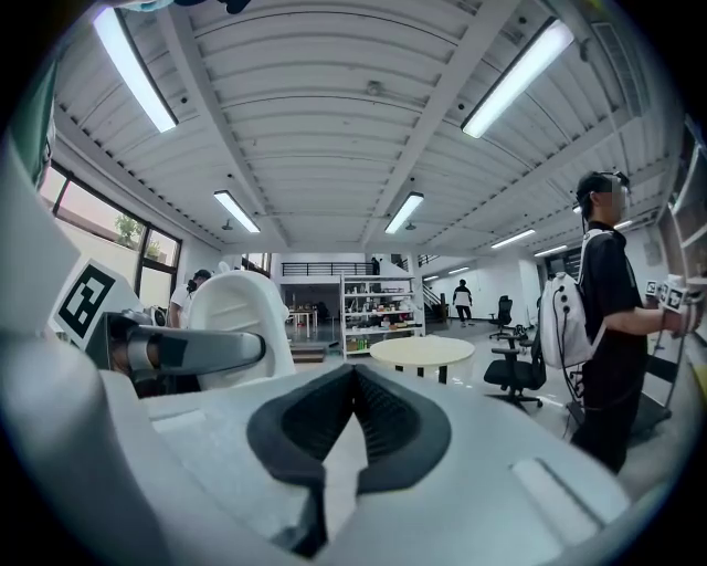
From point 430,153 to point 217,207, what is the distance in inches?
133.17

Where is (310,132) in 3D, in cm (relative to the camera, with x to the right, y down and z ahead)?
(-45.9, -152.0, 130.1)

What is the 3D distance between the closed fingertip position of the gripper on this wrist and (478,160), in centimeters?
268.2

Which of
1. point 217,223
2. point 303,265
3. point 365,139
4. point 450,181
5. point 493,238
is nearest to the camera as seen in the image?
point 365,139

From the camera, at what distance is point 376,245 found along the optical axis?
14.458ft

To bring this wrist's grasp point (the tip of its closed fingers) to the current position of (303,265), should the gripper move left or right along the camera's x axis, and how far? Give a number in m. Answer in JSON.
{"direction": "left", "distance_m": 1.786}

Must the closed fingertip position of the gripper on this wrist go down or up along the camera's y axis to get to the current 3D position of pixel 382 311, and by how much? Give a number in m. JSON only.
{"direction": "down", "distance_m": 0.594}

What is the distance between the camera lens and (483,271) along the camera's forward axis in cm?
505.8

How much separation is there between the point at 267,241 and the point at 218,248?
1368mm

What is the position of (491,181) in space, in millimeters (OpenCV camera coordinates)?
(2046, -1540, 1881)

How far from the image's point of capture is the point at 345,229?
365.0cm

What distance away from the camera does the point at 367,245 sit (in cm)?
437.6

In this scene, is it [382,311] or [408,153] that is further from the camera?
[382,311]

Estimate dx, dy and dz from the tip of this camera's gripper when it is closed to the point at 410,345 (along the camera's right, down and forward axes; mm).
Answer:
(561, 590, 1499)

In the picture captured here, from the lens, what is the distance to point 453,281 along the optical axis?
5.830 meters

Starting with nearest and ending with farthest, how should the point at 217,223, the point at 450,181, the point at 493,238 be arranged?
the point at 450,181 → the point at 217,223 → the point at 493,238

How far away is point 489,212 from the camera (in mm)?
2442

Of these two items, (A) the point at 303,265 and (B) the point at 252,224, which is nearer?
(B) the point at 252,224

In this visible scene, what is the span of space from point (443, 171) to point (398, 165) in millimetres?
683

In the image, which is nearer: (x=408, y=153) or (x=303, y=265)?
(x=408, y=153)

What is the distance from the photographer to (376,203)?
8.874ft

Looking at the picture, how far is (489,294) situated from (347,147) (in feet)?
20.067

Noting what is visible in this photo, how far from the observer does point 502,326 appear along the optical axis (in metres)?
3.729

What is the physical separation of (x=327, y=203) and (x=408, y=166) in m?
1.477

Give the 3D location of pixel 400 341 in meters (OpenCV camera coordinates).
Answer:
(0.513, 0.679, 1.849)

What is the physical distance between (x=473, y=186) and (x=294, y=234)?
3.725 m

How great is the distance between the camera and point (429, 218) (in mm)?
3177
